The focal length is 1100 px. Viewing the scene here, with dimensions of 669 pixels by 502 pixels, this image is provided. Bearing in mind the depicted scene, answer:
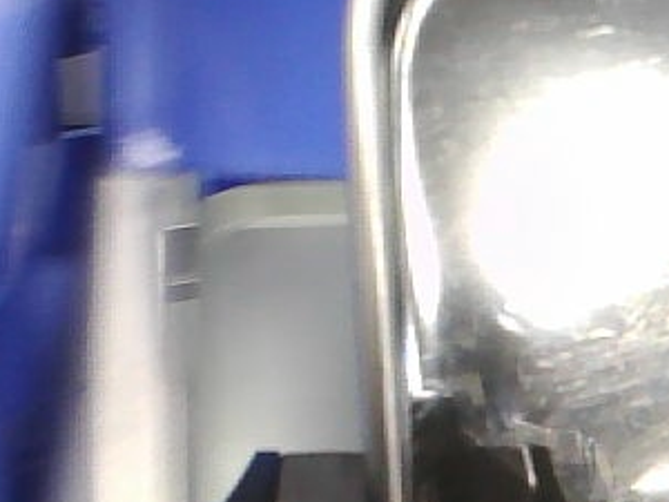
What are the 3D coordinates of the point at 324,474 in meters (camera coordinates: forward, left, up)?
(0.108, 0.001, -0.022)

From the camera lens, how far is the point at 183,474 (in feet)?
1.12

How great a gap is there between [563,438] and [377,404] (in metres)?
0.04

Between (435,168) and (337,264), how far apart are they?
318 millimetres

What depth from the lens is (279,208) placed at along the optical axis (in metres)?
0.48

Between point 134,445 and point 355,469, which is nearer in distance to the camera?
point 355,469

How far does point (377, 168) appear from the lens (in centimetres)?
11.7

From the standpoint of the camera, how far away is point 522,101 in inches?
5.56

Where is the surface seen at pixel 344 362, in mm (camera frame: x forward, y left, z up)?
(417, -4, -42)

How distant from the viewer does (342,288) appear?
1.474ft

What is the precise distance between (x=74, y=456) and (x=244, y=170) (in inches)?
6.99

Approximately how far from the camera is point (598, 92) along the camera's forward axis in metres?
0.14

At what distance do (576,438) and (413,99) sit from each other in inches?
1.91

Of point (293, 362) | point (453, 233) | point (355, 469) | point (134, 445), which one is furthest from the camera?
point (293, 362)

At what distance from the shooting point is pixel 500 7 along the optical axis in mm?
141

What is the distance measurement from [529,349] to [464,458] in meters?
0.03

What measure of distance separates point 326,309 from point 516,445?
30.4 cm

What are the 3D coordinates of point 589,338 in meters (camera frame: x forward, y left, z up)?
(0.143, -0.033, -0.011)

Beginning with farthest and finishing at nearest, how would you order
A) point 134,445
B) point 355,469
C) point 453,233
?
1. point 134,445
2. point 453,233
3. point 355,469

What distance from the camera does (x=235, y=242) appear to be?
469 millimetres

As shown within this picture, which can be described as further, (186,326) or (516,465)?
(186,326)

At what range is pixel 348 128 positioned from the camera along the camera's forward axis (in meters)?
0.12
